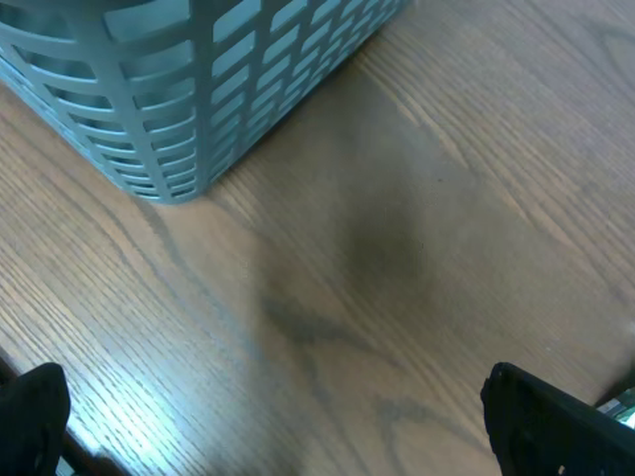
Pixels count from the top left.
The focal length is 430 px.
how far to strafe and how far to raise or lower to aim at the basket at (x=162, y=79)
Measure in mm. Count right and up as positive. (-40, 55)
